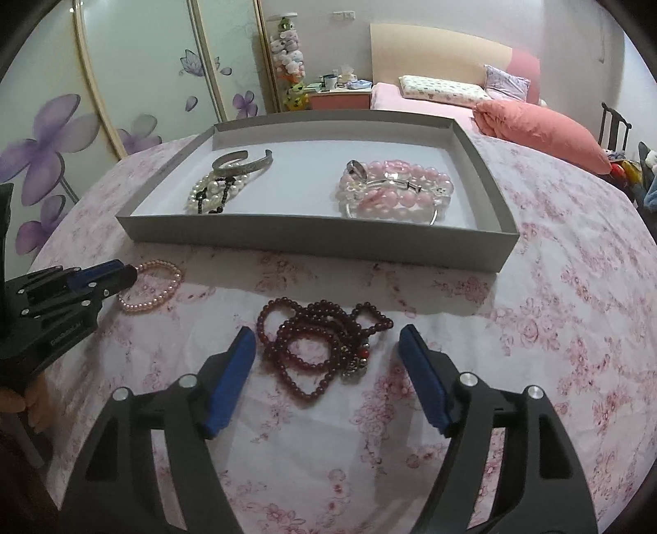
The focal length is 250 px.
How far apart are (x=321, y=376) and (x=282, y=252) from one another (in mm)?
85

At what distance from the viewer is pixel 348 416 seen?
0.100 m

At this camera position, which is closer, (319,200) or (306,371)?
(306,371)

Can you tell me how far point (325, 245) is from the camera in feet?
0.494

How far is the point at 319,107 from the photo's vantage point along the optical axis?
1643 mm

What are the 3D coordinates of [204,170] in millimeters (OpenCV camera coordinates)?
(-151, -120, 268)

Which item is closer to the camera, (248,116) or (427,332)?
(427,332)

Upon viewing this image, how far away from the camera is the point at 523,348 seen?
0.345ft

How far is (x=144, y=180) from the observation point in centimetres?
29.8

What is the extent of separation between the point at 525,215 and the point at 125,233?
40.6cm

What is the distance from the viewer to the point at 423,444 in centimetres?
8.7

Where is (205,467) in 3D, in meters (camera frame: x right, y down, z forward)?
(-0.028, 0.046, 0.040)

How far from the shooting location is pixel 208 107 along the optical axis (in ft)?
3.822

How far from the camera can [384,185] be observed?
0.631ft

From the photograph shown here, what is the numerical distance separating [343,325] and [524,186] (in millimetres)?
242

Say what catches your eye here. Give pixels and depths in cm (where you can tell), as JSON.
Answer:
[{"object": "grey tray", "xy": [288, 242], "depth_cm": 15.5}, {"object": "pale pink pearl bracelet", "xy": [152, 288]}]

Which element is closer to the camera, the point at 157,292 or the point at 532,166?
the point at 157,292

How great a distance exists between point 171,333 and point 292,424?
95 mm
